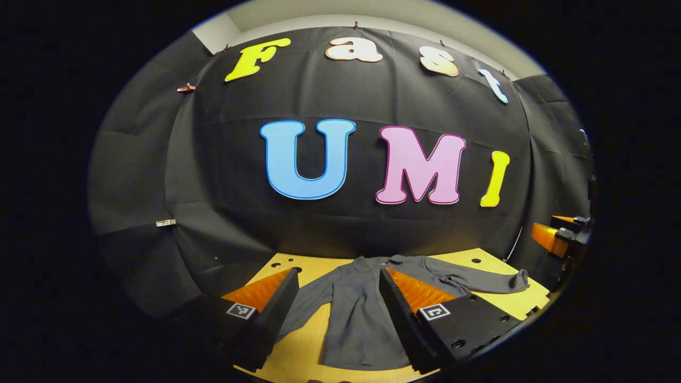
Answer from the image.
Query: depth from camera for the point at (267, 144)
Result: 21.6 in
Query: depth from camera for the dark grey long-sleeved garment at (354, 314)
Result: 13.9 in
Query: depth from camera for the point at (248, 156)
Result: 22.2 in
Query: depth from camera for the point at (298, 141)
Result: 21.5 in
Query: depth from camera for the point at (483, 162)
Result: 20.3 in
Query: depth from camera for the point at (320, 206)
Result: 24.1 in
